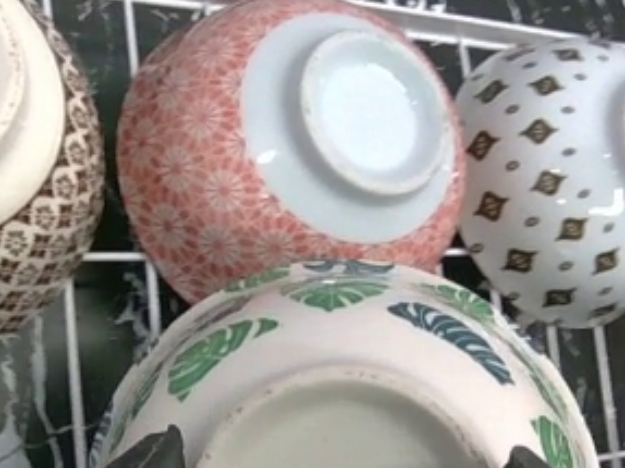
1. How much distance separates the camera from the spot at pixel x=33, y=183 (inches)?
8.1 in.
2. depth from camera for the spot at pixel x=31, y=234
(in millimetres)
209 mm.
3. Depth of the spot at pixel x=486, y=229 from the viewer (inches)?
12.1 in.
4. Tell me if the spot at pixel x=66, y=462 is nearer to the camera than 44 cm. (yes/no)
Yes.
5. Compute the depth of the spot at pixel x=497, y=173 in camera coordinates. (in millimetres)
302 mm.
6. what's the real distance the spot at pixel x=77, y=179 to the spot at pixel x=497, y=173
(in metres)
0.148 m.
